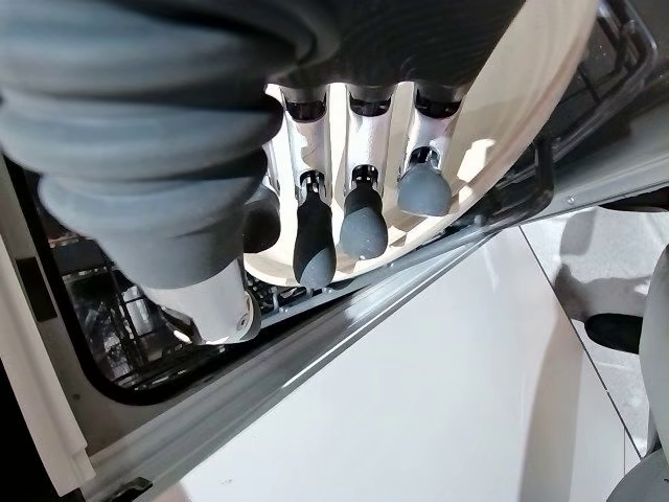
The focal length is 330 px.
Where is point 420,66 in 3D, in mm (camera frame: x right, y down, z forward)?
(23, -45, 74)

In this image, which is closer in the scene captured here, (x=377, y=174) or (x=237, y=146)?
(x=237, y=146)

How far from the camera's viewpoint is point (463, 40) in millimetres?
68

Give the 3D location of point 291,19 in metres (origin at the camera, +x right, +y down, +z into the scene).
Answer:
(-0.004, -0.036, 0.049)

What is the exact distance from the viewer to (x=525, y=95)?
153 mm

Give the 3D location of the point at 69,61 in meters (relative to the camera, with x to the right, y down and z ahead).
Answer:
(-0.030, -0.025, 0.040)

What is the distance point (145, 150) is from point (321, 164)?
3.47 inches

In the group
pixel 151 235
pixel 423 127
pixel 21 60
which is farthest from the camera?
pixel 423 127

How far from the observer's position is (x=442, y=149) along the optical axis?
0.126m

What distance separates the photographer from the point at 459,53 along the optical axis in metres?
0.071

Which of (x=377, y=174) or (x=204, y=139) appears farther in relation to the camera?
(x=377, y=174)

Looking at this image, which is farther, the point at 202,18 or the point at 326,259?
the point at 326,259

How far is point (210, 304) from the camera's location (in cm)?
8.6

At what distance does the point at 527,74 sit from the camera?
0.149 meters

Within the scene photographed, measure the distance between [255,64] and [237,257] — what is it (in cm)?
4.3

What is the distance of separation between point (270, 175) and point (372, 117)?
51 millimetres

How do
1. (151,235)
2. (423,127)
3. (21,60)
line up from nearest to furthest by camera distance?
(21,60) → (151,235) → (423,127)

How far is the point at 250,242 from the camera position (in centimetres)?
10.4

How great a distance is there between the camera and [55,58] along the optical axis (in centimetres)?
3.9

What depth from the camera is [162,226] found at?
61 millimetres
